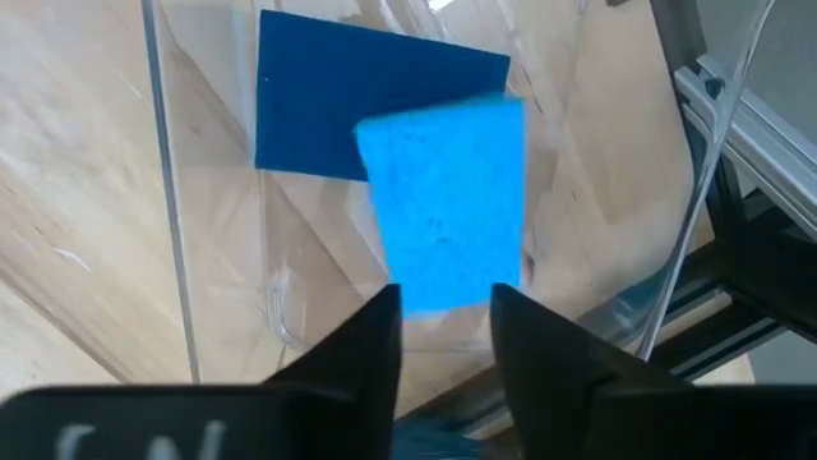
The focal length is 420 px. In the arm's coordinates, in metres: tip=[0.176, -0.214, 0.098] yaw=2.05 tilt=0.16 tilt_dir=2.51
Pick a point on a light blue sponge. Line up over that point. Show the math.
Light blue sponge: at (439, 210)
Spot straight below the gripper: (412, 231)
Error right in the picture ≈ 0.013 m
Error up in the picture ≈ 0.009 m
Picture right, in the arm's axes = (cos(yaw), sin(yaw)) = (cos(2.05), sin(2.05)) = (-0.461, 0.887)
Picture up, in the arm's axes = (-sin(yaw), cos(yaw)) = (-0.887, -0.461)
Move = error right × picture right + error up × picture up = 0.013 × (-0.461, 0.887) + 0.009 × (-0.887, -0.461) = (-0.014, 0.007) m
Target = tip + move = (0.176, -0.214) + (-0.014, 0.007) = (0.162, -0.207) m
Distance to move = √((-0.014)² + 0.007²) = 0.016 m
Lined up before the move (within 0.02 m)? 0.016 < 0.02, so yes
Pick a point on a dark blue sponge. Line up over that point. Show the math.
Dark blue sponge: at (331, 104)
Spot straight below the gripper: (412, 231)
Error right in the picture ≈ -0.032 m
Error up in the picture ≈ 0.053 m
Picture right, in the arm's axes = (cos(yaw), sin(yaw)) = (cos(2.05), sin(2.05)) = (-0.461, 0.887)
Picture up, in the arm's axes = (-sin(yaw), cos(yaw)) = (-0.887, -0.461)
Move = error right × picture right + error up × picture up = -0.032 × (-0.461, 0.887) + 0.053 × (-0.887, -0.461) = (-0.032, -0.053) m
Target = tip + move = (0.176, -0.214) + (-0.032, -0.053) = (0.144, -0.267) m
Distance to move = √((-0.032)² + (-0.053)²) = 0.062 m
Lined up before the move (within 0.02 m)? 0.062 ≥ 0.02, so no
